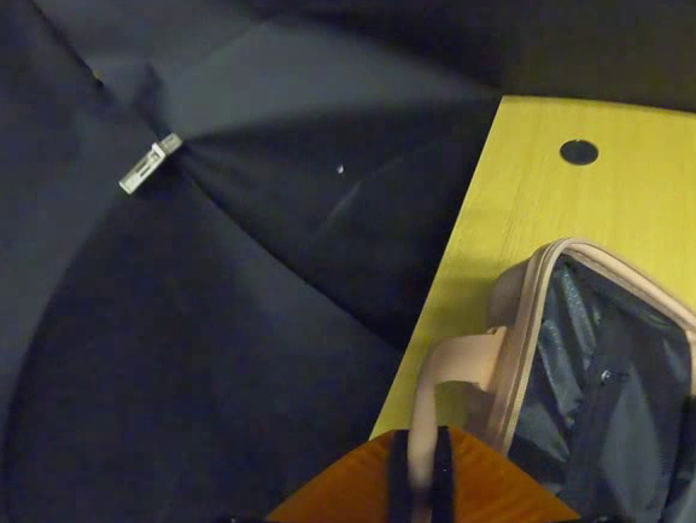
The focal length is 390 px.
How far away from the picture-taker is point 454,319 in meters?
0.407

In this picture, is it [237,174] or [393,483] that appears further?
[237,174]

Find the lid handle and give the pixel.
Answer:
(434, 395)

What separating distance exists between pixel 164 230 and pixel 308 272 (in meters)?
0.253

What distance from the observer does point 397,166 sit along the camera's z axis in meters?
0.629

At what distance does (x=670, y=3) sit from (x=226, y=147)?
61.3 cm

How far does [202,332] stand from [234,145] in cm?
30.5

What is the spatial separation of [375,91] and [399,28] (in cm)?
11.6

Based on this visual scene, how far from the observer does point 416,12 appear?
404 millimetres

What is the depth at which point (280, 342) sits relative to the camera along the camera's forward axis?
61.8cm

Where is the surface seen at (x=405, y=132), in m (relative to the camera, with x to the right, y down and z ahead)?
(0.088, -0.239, 0.591)

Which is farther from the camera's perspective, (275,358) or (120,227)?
(275,358)

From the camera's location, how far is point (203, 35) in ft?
1.328

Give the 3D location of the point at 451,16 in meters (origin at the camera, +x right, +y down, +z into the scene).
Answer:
(0.117, -0.364, 0.395)

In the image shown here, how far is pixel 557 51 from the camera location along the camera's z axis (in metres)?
0.388

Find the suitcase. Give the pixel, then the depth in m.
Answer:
(689, 418), 0.196 m

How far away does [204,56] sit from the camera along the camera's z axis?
426mm

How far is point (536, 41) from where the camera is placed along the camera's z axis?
1.271 ft
